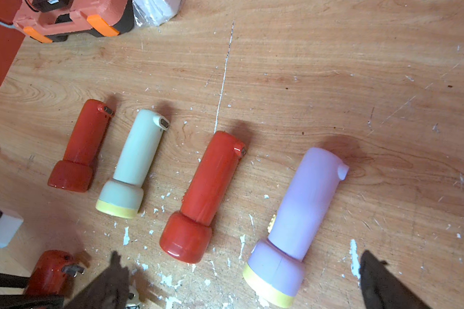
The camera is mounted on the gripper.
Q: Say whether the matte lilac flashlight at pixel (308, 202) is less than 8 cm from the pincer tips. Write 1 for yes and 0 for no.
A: 0
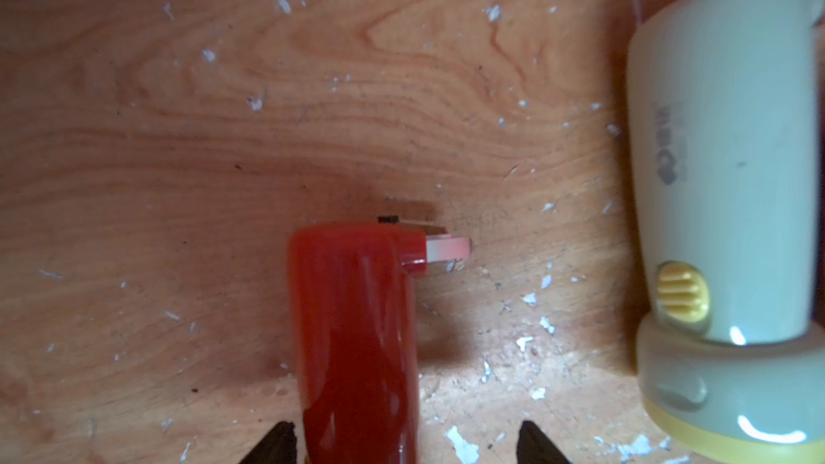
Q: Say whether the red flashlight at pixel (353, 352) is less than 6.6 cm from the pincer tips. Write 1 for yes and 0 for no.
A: 1
